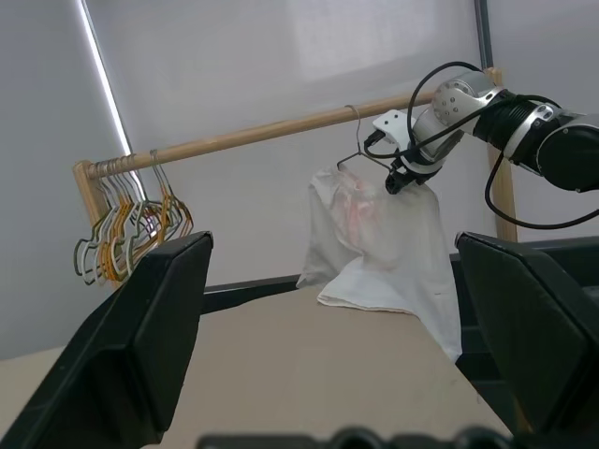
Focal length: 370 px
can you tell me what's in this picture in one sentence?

a robot arm is at a white cloth on a hanger on a wooden rail, with a bunch of other hangers at the rail's left end and two black gripper jaws in the foreground.

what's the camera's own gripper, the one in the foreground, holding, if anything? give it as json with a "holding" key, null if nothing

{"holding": null}

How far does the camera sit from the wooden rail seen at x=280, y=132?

It's roughly 694 mm from the lens.

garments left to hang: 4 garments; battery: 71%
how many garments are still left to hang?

there are 4 garments left to hang.

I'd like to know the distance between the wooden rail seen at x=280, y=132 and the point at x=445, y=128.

Best guess: 331 mm.

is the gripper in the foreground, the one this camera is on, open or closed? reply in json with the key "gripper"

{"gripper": "open"}

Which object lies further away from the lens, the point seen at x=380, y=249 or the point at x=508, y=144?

It would be the point seen at x=380, y=249.

